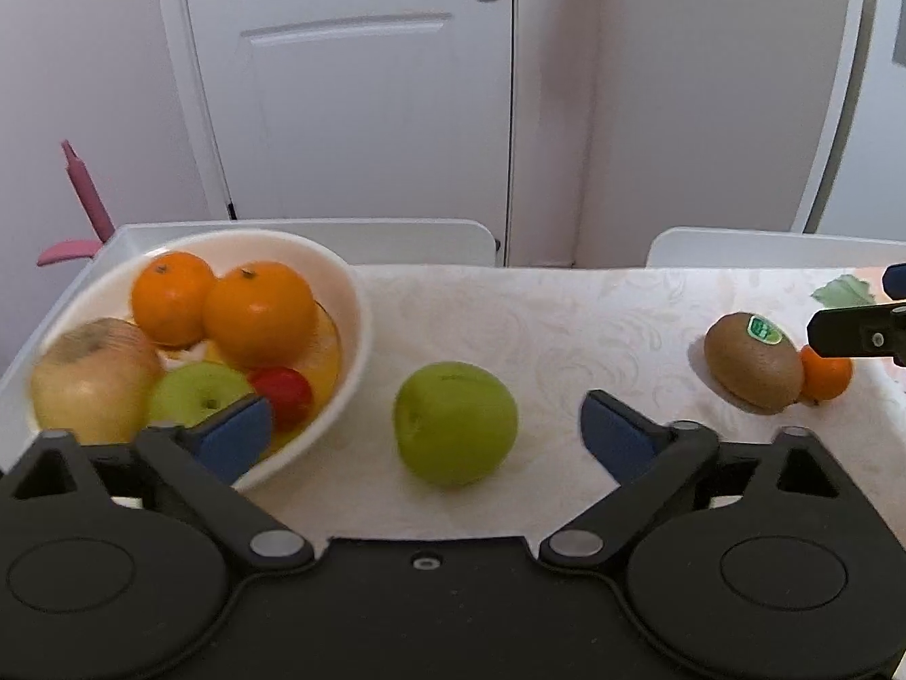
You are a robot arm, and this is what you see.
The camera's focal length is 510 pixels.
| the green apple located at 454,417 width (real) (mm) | 52 |
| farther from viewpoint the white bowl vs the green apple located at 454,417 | white bowl |
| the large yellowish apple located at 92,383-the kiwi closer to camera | large yellowish apple |
